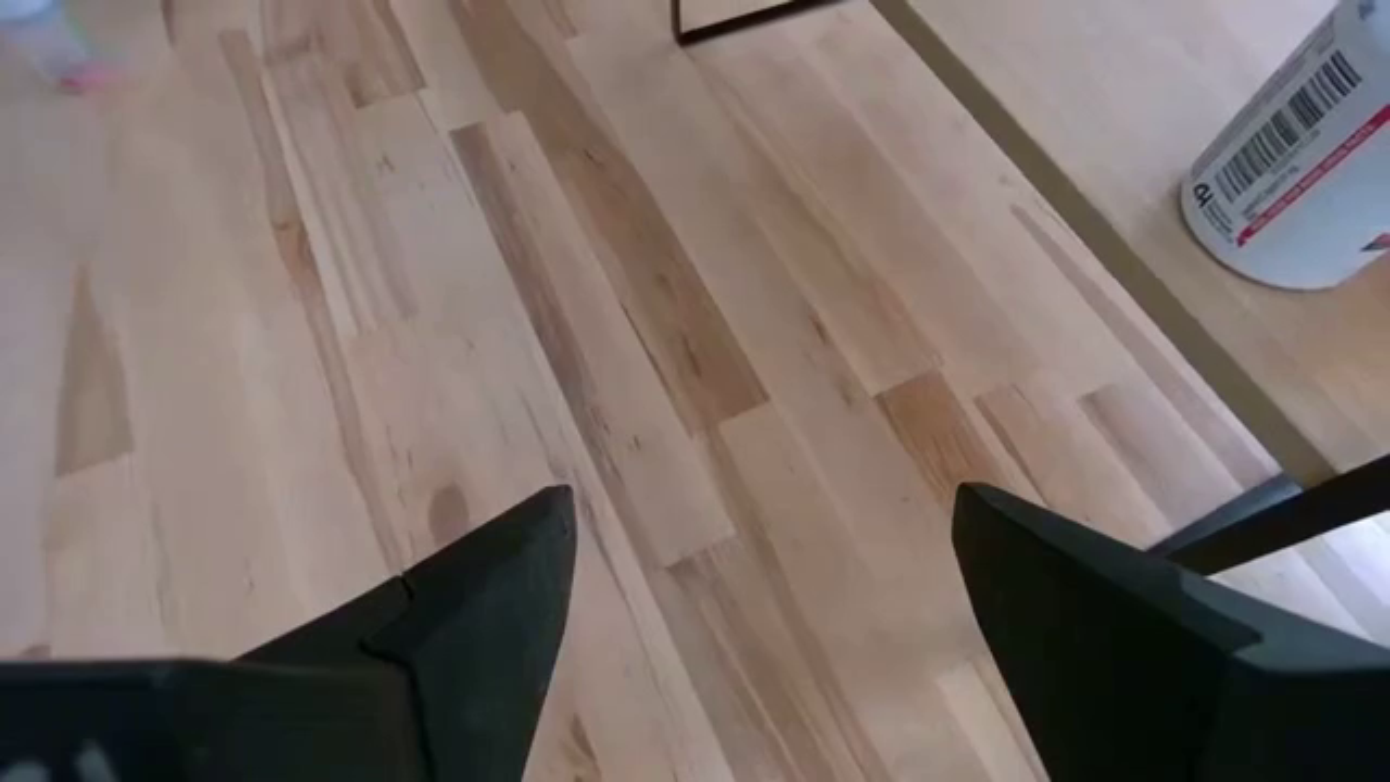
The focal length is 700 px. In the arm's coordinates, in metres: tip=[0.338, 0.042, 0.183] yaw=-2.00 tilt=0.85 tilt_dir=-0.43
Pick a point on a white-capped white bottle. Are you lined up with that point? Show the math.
White-capped white bottle: at (1286, 185)
Spot straight below the gripper: (733, 665)
Gap right in the picture ≈ 0.129 m
Gap up in the picture ≈ 0.090 m
Picture right, in the arm's axes = (cos(yaw), sin(yaw)) = (cos(-2.00), sin(-2.00)) = (-0.416, -0.909)
Picture up, in the arm's axes = (-sin(yaw), cos(yaw)) = (0.909, -0.416)
Move = gap right × picture right + gap up × picture up = 0.129 × (-0.416, -0.909) + 0.090 × (0.909, -0.416) = (0.028, -0.155) m
Target = tip + move = (0.338, 0.042) + (0.028, -0.155) = (0.366, -0.113) m
Distance to move = √(0.028² + (-0.155)²) = 0.158 m
Lined up (within 0.02 m)? 0.158 ≥ 0.02, so no
